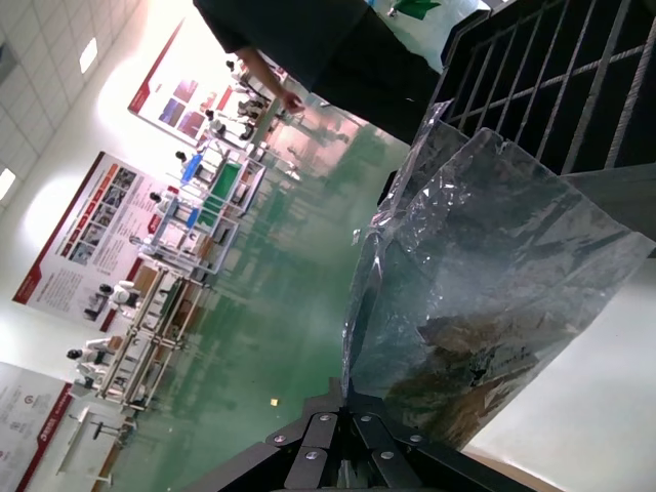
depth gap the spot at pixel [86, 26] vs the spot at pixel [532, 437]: 5.35 meters
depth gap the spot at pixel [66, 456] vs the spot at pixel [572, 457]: 5.63 meters
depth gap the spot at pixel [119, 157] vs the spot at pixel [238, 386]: 3.07 meters
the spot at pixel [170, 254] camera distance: 6.24 meters
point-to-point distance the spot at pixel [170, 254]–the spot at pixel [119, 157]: 1.93 meters
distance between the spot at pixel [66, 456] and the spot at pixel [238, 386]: 4.46 meters
